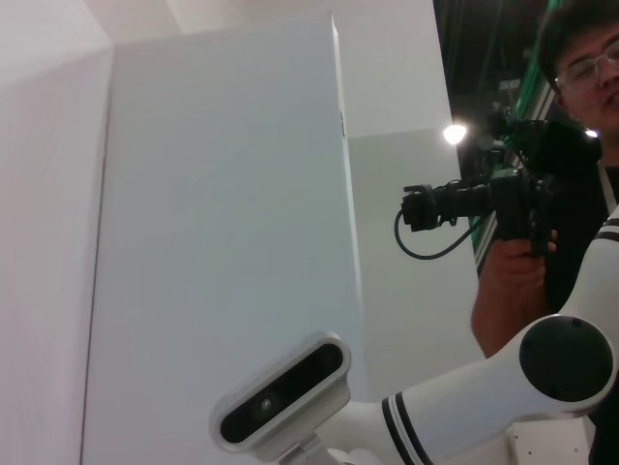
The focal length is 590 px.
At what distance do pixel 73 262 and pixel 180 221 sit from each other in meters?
0.157

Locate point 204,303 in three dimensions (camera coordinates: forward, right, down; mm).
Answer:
(824, -138, 96)

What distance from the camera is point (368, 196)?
1834 mm

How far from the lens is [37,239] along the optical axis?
73.4cm

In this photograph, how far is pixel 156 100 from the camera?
94.7 centimetres

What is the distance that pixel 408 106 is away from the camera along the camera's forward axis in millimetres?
1921

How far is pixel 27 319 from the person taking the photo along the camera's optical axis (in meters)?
0.700

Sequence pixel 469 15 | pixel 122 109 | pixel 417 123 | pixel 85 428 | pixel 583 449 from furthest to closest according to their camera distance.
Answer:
pixel 469 15
pixel 417 123
pixel 583 449
pixel 122 109
pixel 85 428

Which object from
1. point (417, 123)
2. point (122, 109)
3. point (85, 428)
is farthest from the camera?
point (417, 123)

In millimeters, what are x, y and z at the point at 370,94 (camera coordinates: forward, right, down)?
(1952, 224, -466)

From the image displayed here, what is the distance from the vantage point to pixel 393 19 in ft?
6.700

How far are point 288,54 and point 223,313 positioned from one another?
427mm

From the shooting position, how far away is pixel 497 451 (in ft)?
5.907

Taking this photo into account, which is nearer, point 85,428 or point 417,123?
point 85,428

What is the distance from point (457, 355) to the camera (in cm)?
165.8

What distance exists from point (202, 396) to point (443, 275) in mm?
1091

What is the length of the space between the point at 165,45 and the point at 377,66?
3.737ft

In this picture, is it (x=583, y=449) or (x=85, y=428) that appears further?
(x=583, y=449)

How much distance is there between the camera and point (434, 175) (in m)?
1.831

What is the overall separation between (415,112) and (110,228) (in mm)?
1276

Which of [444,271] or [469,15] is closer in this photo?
[444,271]

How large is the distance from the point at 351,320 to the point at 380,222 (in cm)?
103.4

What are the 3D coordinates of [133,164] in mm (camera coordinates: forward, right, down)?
(911, -260, -110)
